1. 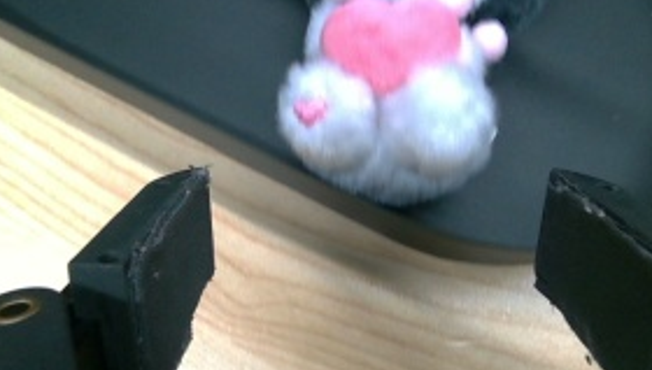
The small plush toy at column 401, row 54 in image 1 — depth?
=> About 12.0 cm.
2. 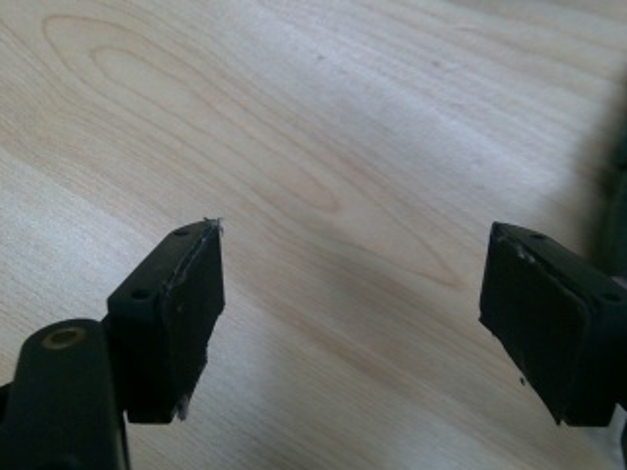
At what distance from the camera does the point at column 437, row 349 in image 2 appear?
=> I'd estimate 14.3 cm.
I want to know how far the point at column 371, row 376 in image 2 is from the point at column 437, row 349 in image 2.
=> 2.4 cm
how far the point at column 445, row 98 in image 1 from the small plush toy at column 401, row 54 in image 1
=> About 1.5 cm apart.
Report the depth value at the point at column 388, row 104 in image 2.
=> Its depth is about 14.7 cm.
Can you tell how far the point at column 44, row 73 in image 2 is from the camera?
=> 15.2 cm.
